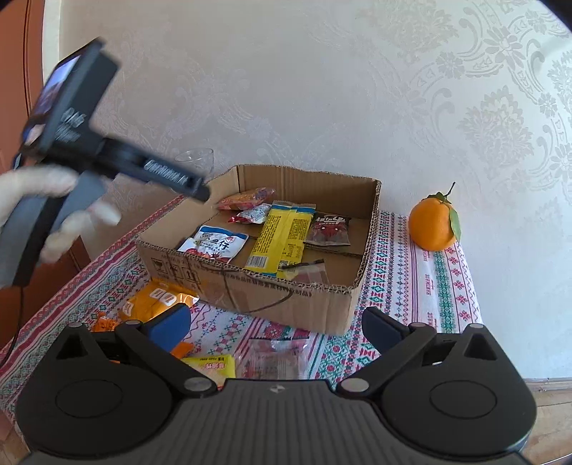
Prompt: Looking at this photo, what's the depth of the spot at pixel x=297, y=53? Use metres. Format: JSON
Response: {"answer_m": 0.356}

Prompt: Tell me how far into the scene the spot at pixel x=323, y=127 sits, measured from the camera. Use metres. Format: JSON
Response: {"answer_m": 0.417}

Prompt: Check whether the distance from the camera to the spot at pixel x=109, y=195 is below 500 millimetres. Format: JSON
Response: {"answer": false}

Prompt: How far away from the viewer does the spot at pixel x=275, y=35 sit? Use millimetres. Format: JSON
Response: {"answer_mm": 346}

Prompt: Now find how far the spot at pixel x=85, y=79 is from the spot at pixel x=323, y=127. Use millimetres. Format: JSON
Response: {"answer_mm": 381}

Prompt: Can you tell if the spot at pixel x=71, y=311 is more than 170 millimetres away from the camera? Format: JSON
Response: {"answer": true}

